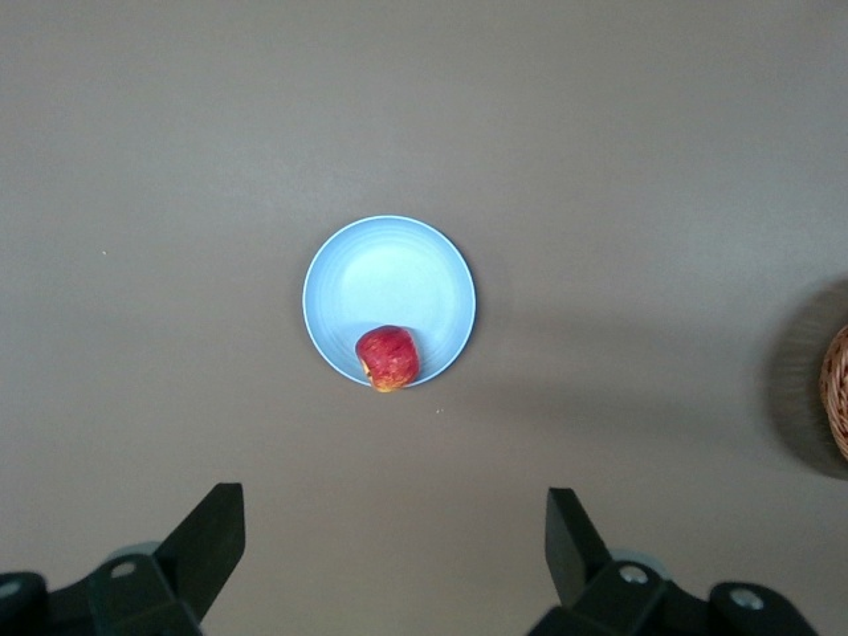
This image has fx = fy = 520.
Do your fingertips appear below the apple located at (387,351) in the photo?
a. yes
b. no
a
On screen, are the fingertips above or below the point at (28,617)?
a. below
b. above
b
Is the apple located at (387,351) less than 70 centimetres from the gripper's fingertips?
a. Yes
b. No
a
